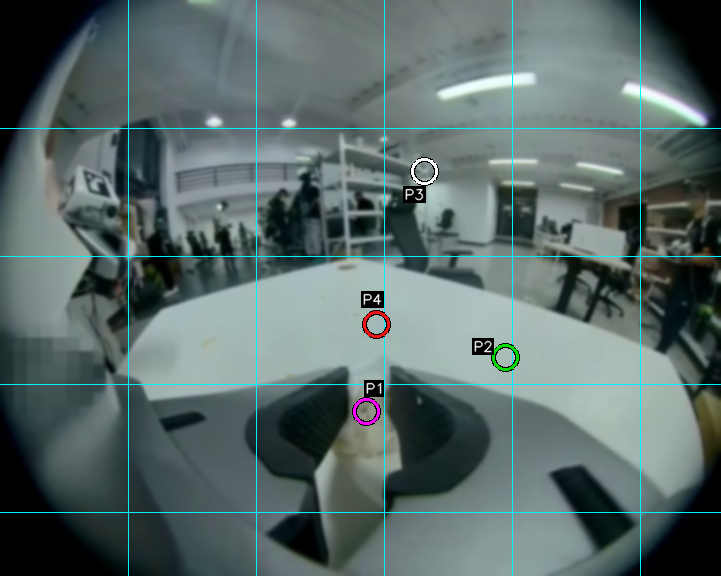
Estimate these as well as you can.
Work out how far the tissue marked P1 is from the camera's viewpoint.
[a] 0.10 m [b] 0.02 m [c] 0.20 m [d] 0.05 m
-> a
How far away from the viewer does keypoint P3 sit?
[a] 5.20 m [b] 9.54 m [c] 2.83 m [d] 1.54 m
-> c
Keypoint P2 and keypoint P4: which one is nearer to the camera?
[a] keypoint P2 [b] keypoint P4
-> a
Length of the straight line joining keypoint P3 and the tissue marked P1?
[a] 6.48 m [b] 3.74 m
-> b
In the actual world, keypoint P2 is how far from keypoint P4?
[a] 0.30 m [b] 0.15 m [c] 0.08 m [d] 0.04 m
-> b
